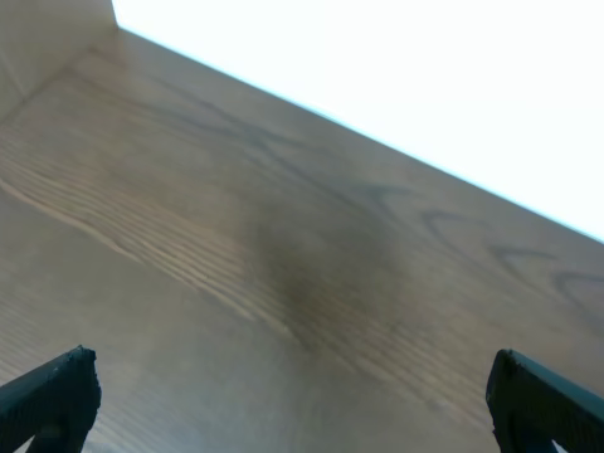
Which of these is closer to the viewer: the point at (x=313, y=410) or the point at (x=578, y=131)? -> The point at (x=313, y=410)
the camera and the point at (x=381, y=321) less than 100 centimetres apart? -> Yes
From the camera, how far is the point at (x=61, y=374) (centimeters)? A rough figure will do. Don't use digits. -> Eight centimetres
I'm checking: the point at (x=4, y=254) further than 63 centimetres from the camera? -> No
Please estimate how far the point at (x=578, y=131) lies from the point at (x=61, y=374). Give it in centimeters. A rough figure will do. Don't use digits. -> Sixty-two centimetres
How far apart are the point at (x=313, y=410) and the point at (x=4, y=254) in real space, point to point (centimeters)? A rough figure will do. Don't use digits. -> Forty-one centimetres
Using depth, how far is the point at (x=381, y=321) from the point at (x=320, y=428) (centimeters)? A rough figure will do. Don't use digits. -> Fifteen centimetres
